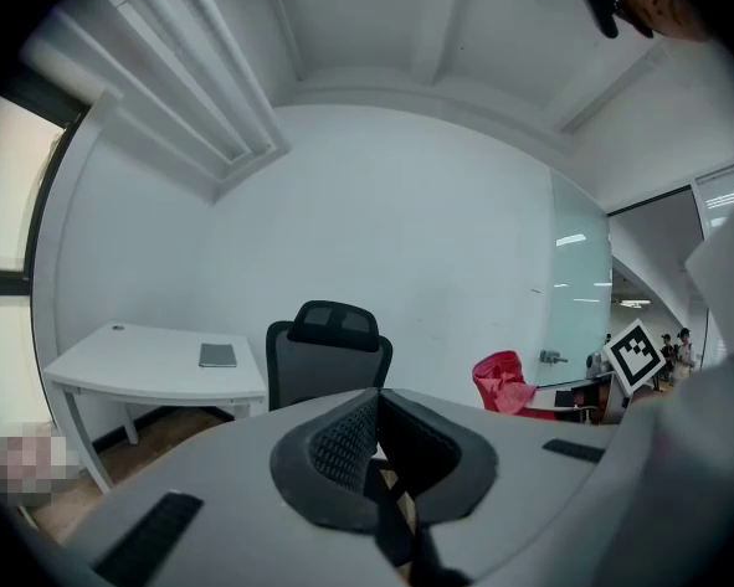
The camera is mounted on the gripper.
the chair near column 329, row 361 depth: 72.7 cm
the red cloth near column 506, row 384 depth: 17.5 cm
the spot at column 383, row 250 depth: 103.3 cm
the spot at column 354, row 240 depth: 104.1 cm
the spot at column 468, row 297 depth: 100.5 cm
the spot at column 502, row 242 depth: 100.4 cm
